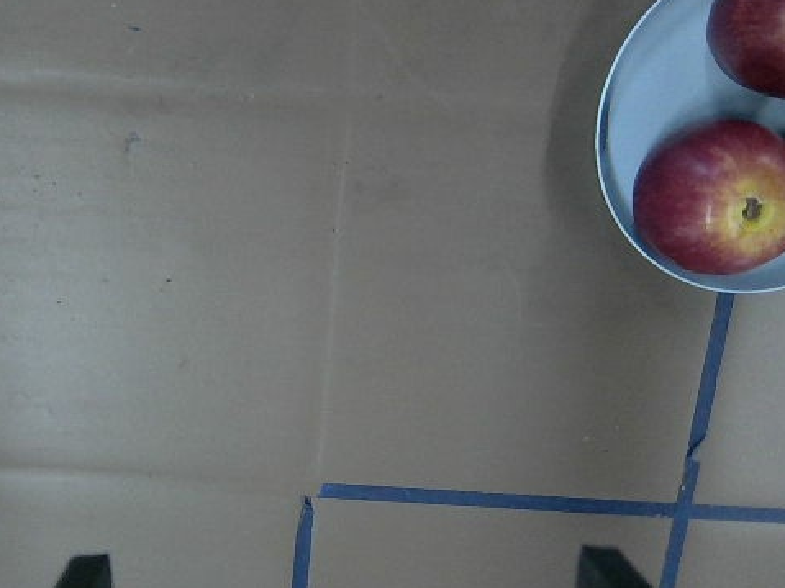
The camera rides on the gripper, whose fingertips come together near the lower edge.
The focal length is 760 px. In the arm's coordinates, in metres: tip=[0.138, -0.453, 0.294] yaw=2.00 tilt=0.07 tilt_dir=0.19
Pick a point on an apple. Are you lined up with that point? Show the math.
Apple: pixel (718, 192)
Where the gripper would land: (313, 312)
Offset right in the image ≈ 0.195 m
Offset up in the image ≈ 0.069 m
Image right, in the arm's axes = (cos(yaw), sin(yaw)) = (cos(2.00), sin(2.00)) = (-0.416, 0.909)
Image up, in the arm's axes = (-sin(yaw), cos(yaw)) = (-0.909, -0.416)
Move = offset right × image right + offset up × image up = 0.195 × (-0.416, 0.909) + 0.069 × (-0.909, -0.416) = (-0.144, 0.149) m
Target = tip + move = (0.138, -0.453) + (-0.144, 0.149) = (-0.006, -0.304) m
Distance to move = √((-0.144)² + 0.149²) = 0.207 m
Lined up (within 0.02 m)? 0.207 ≥ 0.02, so no
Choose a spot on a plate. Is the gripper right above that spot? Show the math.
Plate: pixel (667, 85)
Where the gripper would land: (313, 312)
Offset right in the image ≈ 0.197 m
Offset up in the image ≈ 0.125 m
Image right, in the arm's axes = (cos(yaw), sin(yaw)) = (cos(2.00), sin(2.00)) = (-0.416, 0.909)
Image up, in the arm's axes = (-sin(yaw), cos(yaw)) = (-0.909, -0.416)
Move = offset right × image right + offset up × image up = 0.197 × (-0.416, 0.909) + 0.125 × (-0.909, -0.416) = (-0.196, 0.127) m
Target = tip + move = (0.138, -0.453) + (-0.196, 0.127) = (-0.058, -0.326) m
Distance to move = √((-0.196)² + 0.127²) = 0.234 m
Lined up (within 0.02 m)? 0.234 ≥ 0.02, so no
